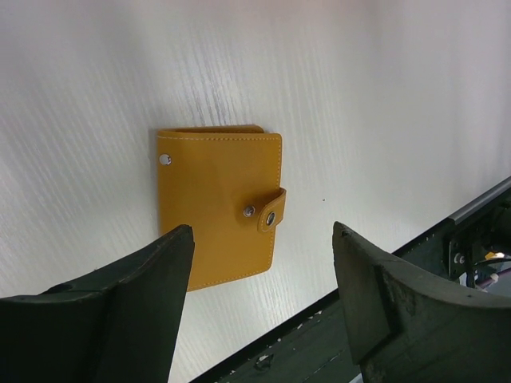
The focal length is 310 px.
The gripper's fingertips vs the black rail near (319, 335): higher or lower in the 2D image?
higher
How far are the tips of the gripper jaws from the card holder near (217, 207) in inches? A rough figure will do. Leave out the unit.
2
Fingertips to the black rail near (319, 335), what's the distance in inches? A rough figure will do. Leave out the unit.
8
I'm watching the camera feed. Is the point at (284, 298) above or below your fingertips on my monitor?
below
